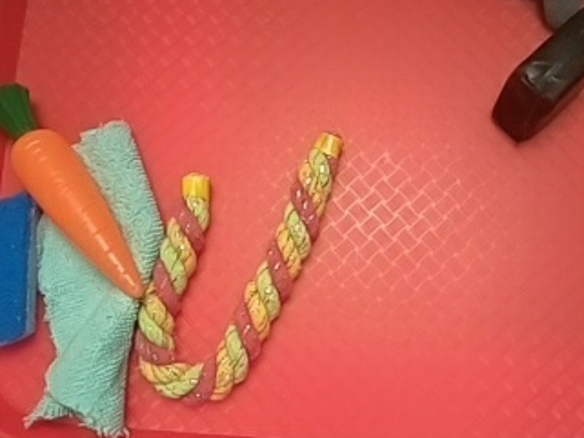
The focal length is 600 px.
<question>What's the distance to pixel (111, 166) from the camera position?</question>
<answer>11.2 in</answer>
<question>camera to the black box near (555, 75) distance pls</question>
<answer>9.8 in</answer>
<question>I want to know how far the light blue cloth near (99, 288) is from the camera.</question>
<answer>10.7 in</answer>
